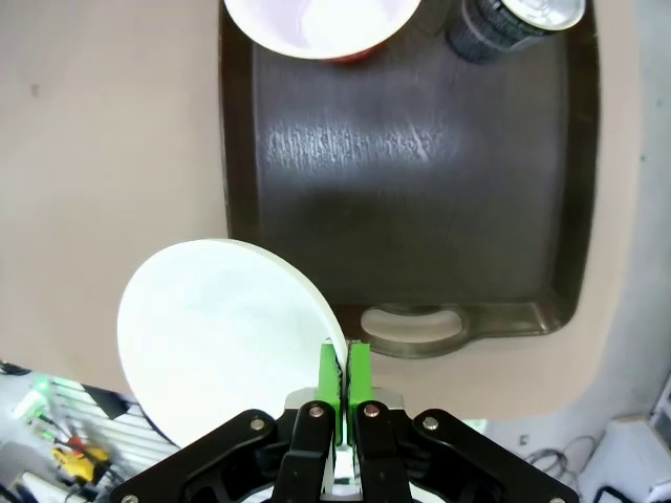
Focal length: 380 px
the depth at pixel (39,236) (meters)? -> 0.331 metres.
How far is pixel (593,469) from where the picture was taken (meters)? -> 1.495 metres.
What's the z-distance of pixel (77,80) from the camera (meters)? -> 0.275 metres.
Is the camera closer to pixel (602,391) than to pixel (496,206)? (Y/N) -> N.
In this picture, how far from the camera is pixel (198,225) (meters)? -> 0.314 metres.
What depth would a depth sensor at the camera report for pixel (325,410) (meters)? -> 0.106 metres.
